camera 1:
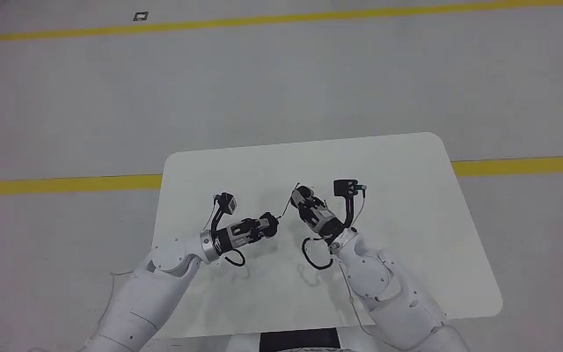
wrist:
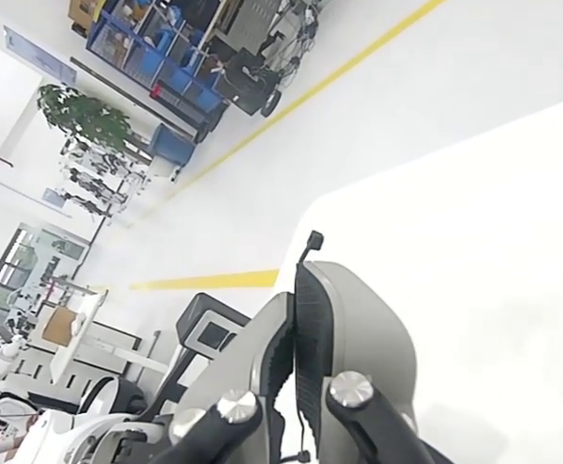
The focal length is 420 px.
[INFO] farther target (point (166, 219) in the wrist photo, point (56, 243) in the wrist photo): point (56, 243) in the wrist photo
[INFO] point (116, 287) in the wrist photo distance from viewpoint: 4.9 m
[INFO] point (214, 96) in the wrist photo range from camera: 5.0 m
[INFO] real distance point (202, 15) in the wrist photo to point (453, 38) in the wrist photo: 3.2 m
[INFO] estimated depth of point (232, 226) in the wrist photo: 3.1 m
